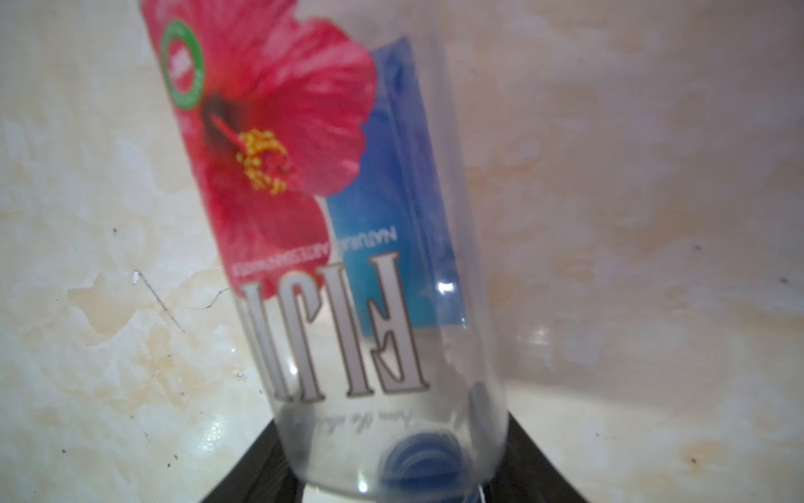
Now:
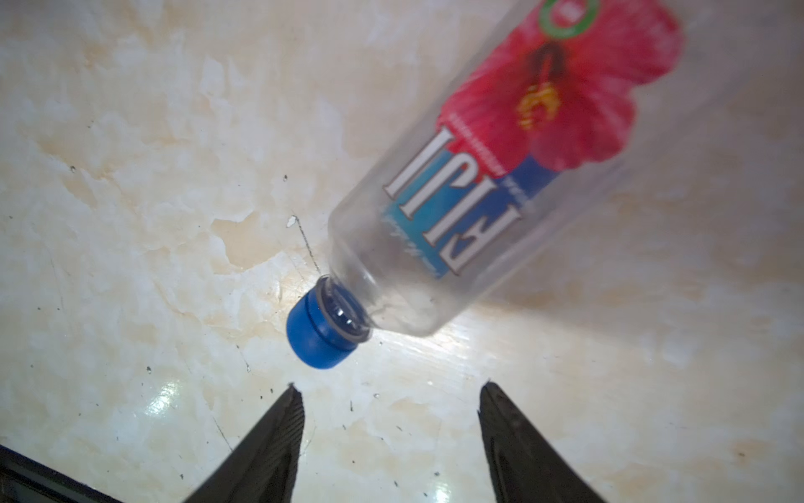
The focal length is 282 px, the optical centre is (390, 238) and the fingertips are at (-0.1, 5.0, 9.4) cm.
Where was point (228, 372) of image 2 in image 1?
[132, 444]
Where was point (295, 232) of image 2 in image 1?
[143, 288]
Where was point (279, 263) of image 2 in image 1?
[139, 324]
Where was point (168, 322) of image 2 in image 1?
[64, 402]
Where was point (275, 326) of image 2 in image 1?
[157, 390]
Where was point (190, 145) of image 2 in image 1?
[22, 216]
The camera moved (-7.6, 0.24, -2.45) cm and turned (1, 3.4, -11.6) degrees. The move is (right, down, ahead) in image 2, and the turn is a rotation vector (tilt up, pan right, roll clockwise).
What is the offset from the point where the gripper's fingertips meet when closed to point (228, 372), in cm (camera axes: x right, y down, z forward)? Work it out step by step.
Match in image 1: (132, 444)
Lens distortion: small
Without the rotation = (132, 444) rotated by (-1, -3.4, 11.6) degrees = (56, 403)
Disparity in x = 56 − 228 = -172 px
Pixels from centre = 56 − 390 = -334 px
Depth = (focal length × move right − pixels from centre × move ahead) / disparity = (282 × (-7.6) − (-334) × (-2.45)) / (-172) = (-2143.2 − 818.3) / (-172) = -2961.5 / (-172) = 17.2 cm
Right of the camera ≈ -9.9 cm
Down from the camera ≈ 7.7 cm
Offset = (right, down, depth) − fingertips = (-9.9, 7.7, 17.2) − (-0.1, 5.0, 9.4) = (-9.8, 2.7, 7.8) cm
Between the fingers? no
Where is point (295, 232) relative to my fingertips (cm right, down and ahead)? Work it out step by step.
Match in image 1: (143, 288)
Lens distortion: small
Without the rotation = (143, 288) rotated by (-1, -3.4, 11.6) degrees = (105, 241)
Disparity in x = 105 − 295 = -190 px
Pixels from centre = 105 − 390 = -285 px
Depth = (focal length × move right − pixels from centre × move ahead) / disparity = (282 × (-7.6) − (-285) × (-2.45)) / (-190) = (-2143.2 − 698.25) / (-190) = -2841.45 / (-190) = 15.0 cm
Right of the camera = (x − centre x) × depth / focal length = (295 − 390) × 15.0 / 282 = -5.1 cm
Down from the camera = (y − centre y) × depth / focal length = (232 − 238) × 15.0 / 282 = -0.3 cm
Offset = (right, down, depth) − fingertips = (-5.1, -0.3, 15.0) − (-0.1, 5.0, 9.4) = (-5.0, -5.3, 5.6) cm
Between the fingers? no
